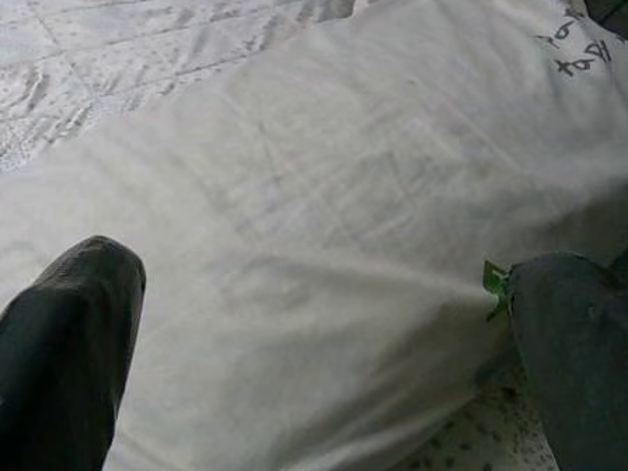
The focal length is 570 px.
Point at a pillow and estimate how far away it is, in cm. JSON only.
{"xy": [313, 205], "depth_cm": 33.2}
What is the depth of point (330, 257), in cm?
31.7
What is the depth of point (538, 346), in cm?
9.1
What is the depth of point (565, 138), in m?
0.40
